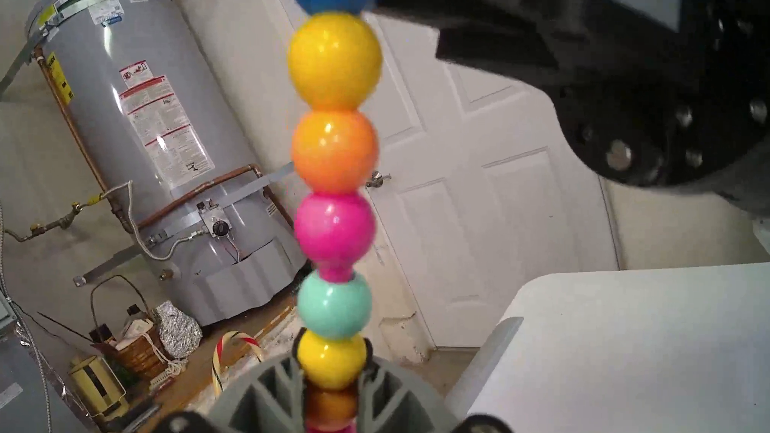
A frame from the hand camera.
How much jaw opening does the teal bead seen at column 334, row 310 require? 2.1 centimetres
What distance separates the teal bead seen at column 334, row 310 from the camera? 10.1 centimetres
